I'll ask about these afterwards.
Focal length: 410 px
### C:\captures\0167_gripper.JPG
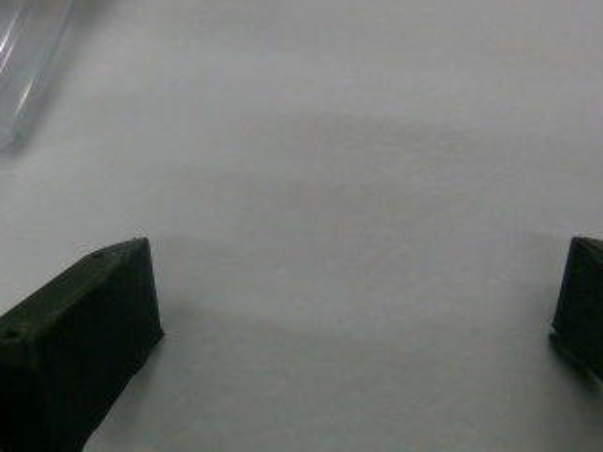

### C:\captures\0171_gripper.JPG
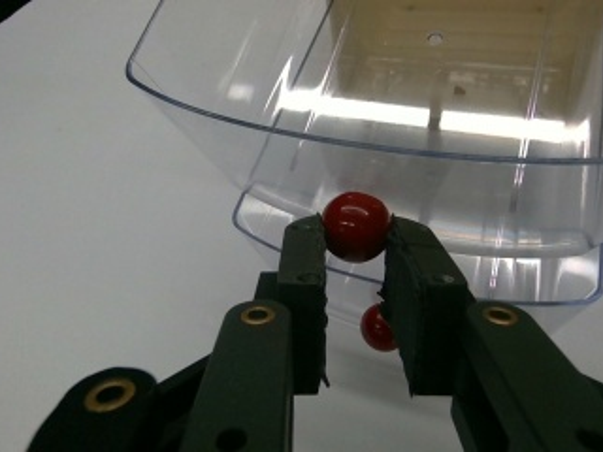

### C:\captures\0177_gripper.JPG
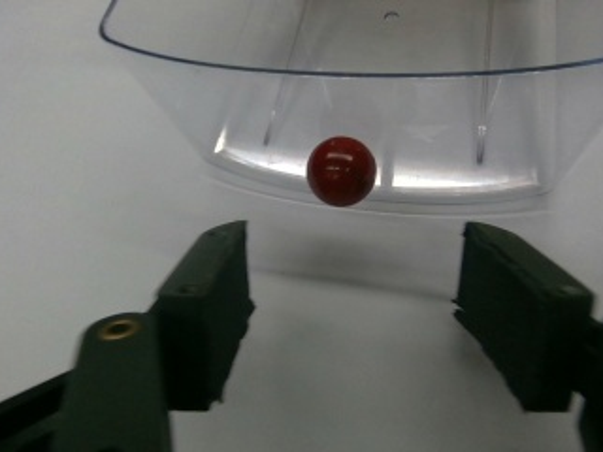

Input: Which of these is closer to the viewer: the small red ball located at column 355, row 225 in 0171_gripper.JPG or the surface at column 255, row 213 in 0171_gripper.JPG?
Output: The small red ball located at column 355, row 225 in 0171_gripper.JPG.
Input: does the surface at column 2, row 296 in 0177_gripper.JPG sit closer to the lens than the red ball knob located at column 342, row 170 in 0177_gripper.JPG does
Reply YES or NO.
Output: NO.
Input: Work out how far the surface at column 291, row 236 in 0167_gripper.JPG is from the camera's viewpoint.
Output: ~0.109 m.
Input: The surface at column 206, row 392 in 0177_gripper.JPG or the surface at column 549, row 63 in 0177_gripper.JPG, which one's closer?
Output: The surface at column 206, row 392 in 0177_gripper.JPG.
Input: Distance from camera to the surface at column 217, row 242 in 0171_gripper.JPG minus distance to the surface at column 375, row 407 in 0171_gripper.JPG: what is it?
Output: ~0.069 m.
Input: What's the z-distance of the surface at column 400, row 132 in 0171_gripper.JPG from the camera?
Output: ~0.252 m.
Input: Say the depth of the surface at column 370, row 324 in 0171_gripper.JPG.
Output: ~0.130 m.
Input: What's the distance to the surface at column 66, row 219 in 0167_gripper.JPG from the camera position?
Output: ~0.114 m.
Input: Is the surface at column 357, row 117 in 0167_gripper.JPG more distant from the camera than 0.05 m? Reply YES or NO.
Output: YES.
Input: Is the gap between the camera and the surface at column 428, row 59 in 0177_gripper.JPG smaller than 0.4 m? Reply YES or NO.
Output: YES.
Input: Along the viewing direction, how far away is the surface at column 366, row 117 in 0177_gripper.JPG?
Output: ~0.154 m.
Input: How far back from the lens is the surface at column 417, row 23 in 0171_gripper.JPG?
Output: ~0.322 m.
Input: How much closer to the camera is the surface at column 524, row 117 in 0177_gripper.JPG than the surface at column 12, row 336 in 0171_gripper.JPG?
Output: 0.081 m.
